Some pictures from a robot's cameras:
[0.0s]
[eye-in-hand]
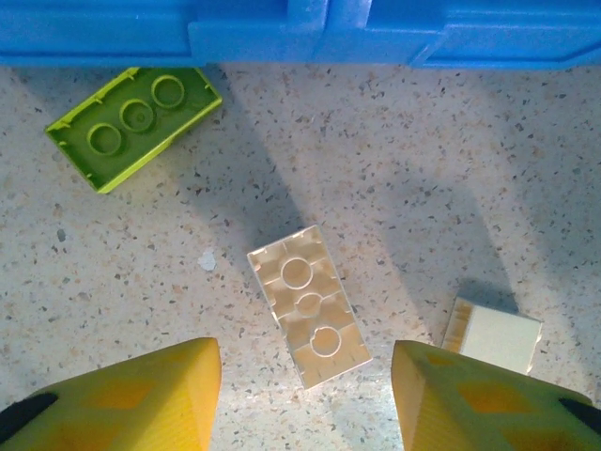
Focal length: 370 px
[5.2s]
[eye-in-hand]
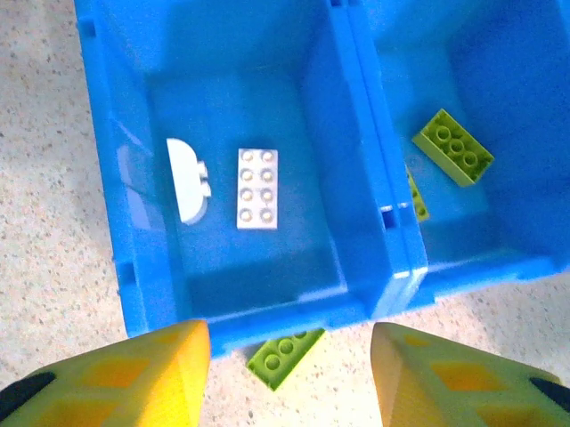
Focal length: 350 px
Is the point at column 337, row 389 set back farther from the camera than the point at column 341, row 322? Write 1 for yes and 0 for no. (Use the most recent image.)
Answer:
1
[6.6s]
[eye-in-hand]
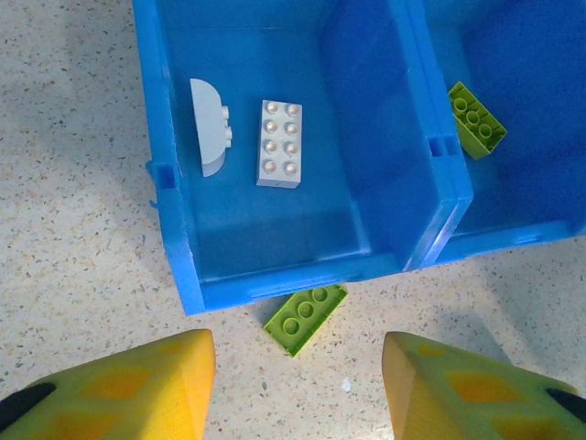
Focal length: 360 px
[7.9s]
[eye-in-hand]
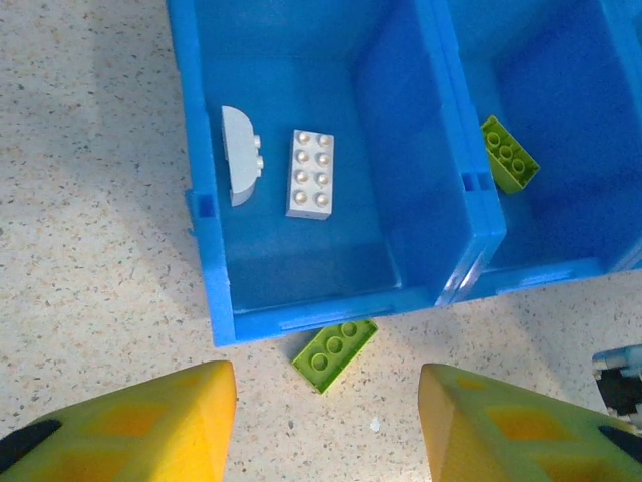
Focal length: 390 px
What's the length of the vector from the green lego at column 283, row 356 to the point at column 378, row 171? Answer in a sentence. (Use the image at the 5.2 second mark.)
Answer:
The direct distance between the green lego at column 283, row 356 and the point at column 378, row 171 works out to 17 cm.
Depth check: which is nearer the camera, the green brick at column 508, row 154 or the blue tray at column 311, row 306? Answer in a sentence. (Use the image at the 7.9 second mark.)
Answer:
For the green brick at column 508, row 154 versus the blue tray at column 311, row 306, closer to the camera is the blue tray.
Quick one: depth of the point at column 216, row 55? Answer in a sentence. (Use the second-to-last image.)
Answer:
Along the camera's viewing axis, the point at column 216, row 55 is 29 cm out.
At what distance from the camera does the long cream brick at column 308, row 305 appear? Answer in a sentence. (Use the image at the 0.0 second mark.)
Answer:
Judging by eye, the long cream brick at column 308, row 305 is 15 cm from the camera.
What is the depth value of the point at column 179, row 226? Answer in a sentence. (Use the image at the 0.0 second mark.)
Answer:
Measured from the camera, the point at column 179, row 226 is 16 cm away.
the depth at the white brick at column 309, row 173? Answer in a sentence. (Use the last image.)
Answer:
Along the camera's viewing axis, the white brick at column 309, row 173 is 29 cm out.
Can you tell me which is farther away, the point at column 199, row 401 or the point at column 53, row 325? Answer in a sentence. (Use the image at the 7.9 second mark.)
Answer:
Of the point at column 199, row 401 and the point at column 53, row 325, the one sitting further away is the point at column 53, row 325.
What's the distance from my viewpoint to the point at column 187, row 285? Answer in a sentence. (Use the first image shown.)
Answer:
The camera is separated from the point at column 187, row 285 by 17 cm.
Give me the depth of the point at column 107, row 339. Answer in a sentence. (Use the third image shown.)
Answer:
The point at column 107, row 339 lies at roughly 24 cm from the camera.
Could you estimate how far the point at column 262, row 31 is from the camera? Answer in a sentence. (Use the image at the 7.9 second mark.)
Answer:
The picture puts the point at column 262, row 31 at a depth of 30 cm.
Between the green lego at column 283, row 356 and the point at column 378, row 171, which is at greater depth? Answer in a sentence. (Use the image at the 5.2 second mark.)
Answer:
Of the pair the green lego at column 283, row 356 and the point at column 378, row 171, the one farther out is the green lego at column 283, row 356.
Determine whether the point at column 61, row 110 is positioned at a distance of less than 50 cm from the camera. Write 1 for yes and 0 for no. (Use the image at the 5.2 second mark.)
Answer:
1
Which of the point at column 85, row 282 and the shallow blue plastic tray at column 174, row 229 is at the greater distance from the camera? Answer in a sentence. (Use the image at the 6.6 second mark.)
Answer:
Between the point at column 85, row 282 and the shallow blue plastic tray at column 174, row 229, the object deeper in the scene is the point at column 85, row 282.
